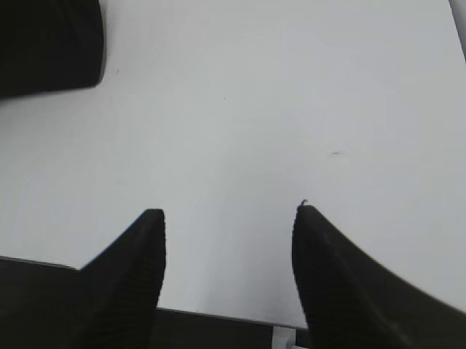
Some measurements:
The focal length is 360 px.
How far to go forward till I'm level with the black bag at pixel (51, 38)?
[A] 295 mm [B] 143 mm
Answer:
A
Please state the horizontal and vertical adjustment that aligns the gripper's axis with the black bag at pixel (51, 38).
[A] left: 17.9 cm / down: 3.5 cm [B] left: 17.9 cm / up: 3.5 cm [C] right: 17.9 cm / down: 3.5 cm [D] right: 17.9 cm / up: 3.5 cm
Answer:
B
